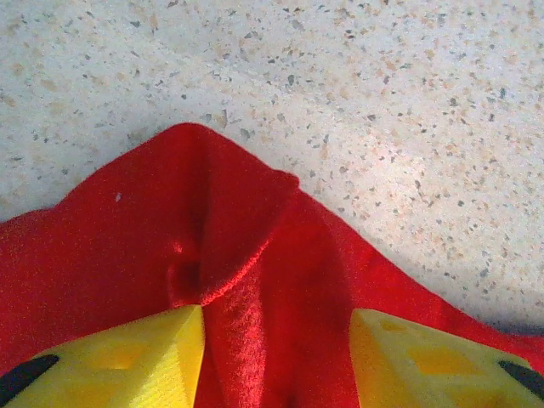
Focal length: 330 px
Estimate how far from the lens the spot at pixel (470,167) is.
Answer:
14.7 centimeters.
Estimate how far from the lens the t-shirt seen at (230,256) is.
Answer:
9.4 centimeters.
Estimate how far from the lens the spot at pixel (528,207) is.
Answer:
16.0 centimeters.
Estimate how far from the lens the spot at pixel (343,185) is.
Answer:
13.2 centimeters.
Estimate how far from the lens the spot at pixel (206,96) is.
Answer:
11.4 centimeters.
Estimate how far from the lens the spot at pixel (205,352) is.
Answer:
9.6 centimeters.
